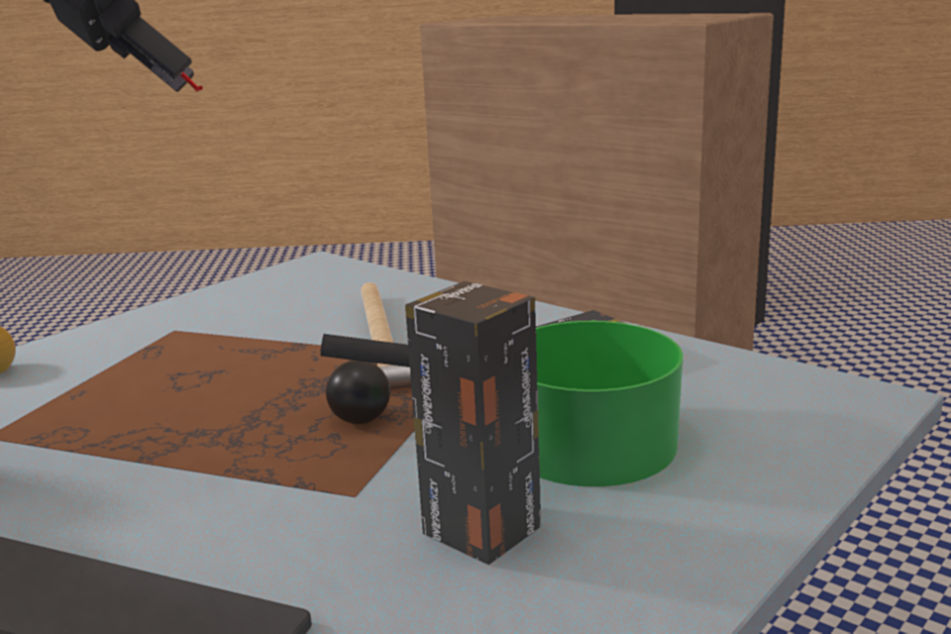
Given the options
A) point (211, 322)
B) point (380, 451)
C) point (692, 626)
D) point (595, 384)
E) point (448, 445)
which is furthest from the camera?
point (211, 322)

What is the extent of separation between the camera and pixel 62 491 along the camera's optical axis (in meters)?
0.870

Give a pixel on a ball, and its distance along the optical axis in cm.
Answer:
[358,391], 93.3 cm

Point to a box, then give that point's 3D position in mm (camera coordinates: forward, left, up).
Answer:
(475, 417), at (690, 0, -74)

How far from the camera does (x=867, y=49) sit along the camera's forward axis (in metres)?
4.191

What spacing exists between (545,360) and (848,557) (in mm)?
1363

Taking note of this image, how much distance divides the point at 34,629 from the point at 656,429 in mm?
517

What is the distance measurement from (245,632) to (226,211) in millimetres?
4048

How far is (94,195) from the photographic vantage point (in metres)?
4.479

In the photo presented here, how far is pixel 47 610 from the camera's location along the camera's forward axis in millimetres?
685

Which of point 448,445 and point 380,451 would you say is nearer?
point 448,445

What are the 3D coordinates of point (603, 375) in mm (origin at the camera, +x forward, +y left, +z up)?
(970, -133, -61)

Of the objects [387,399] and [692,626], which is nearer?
[692,626]

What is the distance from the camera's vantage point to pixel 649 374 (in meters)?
0.938

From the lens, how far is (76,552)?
2.543ft

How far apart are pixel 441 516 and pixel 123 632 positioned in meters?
0.247

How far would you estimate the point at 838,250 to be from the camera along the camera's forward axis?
13.377ft

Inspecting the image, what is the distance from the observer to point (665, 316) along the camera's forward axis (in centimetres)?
208.0

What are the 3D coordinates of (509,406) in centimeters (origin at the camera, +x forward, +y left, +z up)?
(71.0, -2.6, -6.8)
